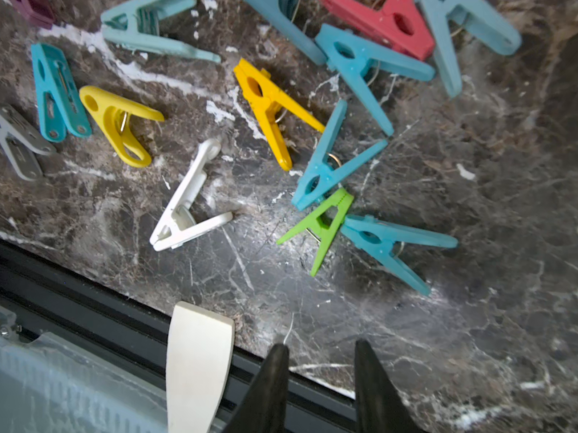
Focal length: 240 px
How far must you still advance to be level with the green peg at (x=326, y=226)? Roughly is fine.
Answer: 6 centimeters
If we only count the gripper's forward direction, how far is the beige strap at (x=199, y=362) from the fingertips? Roughly is fine.
Answer: 5 centimeters
Which way is the beige strap at (x=199, y=362) from the fingertips, left or right, and how far? Roughly is fine.
Answer: left: 9 centimeters
